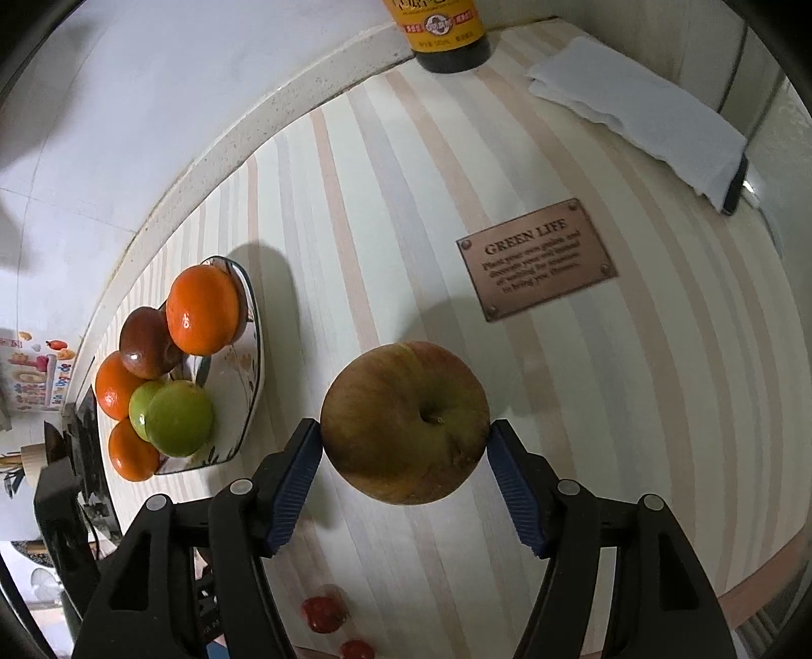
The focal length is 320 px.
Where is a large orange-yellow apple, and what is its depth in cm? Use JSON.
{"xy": [404, 415], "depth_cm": 10.4}
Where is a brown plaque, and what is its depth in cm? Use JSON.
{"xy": [531, 259], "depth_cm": 14.4}
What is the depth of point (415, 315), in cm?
16.4
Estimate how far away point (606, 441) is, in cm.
12.0
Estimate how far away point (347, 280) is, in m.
0.18
